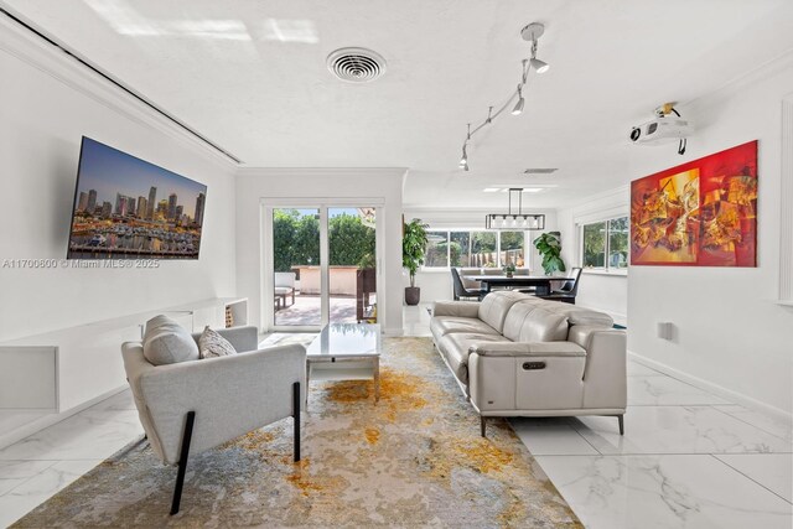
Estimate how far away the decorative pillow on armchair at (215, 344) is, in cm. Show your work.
Edge pixels: (199, 351), (237, 351)
Physical span ≈ 22.3 cm
Span in pixels = 237 − 199 = 38 px
Focal length ≈ 380 px
Depth = focal length × physical span ÷ span in pixels = 380 × 22.3 ÷ 38 = 223.0 cm
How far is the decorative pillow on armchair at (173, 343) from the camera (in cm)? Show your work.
Edge pixels: (141, 344), (197, 344)
Physical span ≈ 28.0 cm
Span in pixels = 197 − 141 = 56 px
Depth = focal length × physical span ÷ span in pixels = 380 × 28.0 ÷ 56 = 190.0 cm
